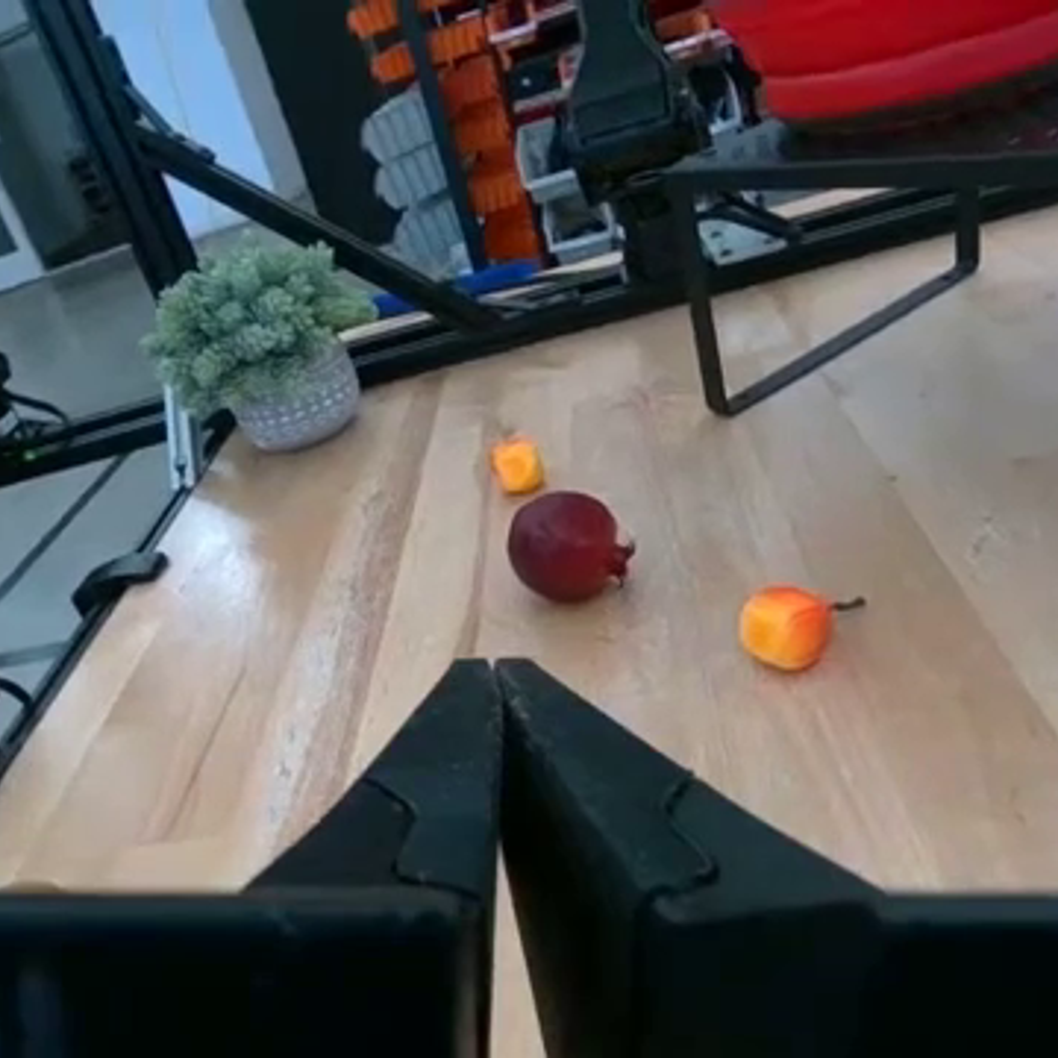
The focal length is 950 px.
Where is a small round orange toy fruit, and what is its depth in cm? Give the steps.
Pixel: (786, 627)
Opposite edges: (740, 619), (830, 637)
Size in the image = sqrt((830 - 740)**2 + (637 - 619)**2) = 92 px
True size ~ 3.1 cm
Depth = focal length * true size / size in the image = 950 * 3.1 / 92 = 32.0 cm
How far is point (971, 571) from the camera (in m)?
0.354
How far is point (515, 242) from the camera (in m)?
2.832
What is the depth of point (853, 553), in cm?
38.5
